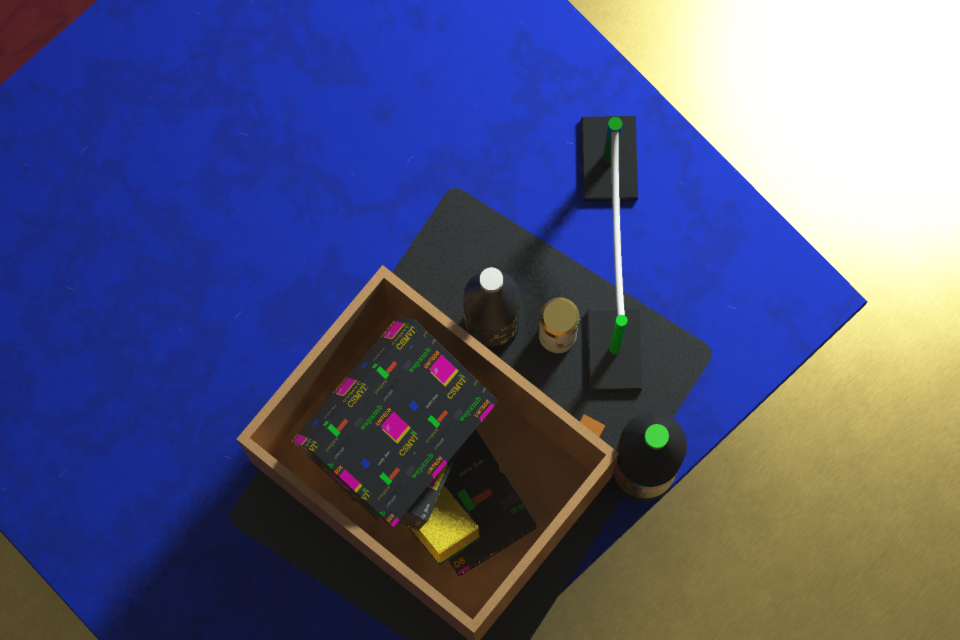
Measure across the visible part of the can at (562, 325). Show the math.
Real span ≈ 5.0 cm
Edge pixels: (540, 323), (577, 327)
Span in pixels = √((577 − 540)² + (327 − 323)²) = 37 px
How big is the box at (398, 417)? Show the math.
Real span ≈ 22.3 cm
Edge pixels: (340, 486), (451, 356)
Span in pixels = √((451 − 340)² + (486 − 356)²) = 171 px
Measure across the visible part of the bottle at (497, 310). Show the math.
Real span ≈ 7.3 cm
Edge pixels: (464, 310), (519, 310)
Span in pixels = 519 − 464 = 55 px
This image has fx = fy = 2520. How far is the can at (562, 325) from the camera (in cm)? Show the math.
Distance = focal length × real span / span in pixels = 2520 × 5.0 / 37 = 340.5 cm
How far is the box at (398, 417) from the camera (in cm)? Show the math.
Distance = focal length × real span / span in pixels = 2520 × 22.3 / 171 = 328.6 cm
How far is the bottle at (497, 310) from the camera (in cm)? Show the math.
Distance = focal length × real span / span in pixels = 2520 × 7.3 / 55 = 334.5 cm
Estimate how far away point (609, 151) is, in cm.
351.4
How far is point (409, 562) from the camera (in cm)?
347.5
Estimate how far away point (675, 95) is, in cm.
444.6
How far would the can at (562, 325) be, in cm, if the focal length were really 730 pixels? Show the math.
Distance = focal length × real span / span in pixels = 730 × 5.0 / 37 = 98.6 cm
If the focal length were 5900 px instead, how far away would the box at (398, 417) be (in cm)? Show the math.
Distance = focal length × real span / span in pixels = 5900 × 22.3 / 171 = 769.4 cm
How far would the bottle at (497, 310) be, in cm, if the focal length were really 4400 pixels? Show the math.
Distance = focal length × real span / span in pixels = 4400 × 7.3 / 55 = 584.0 cm
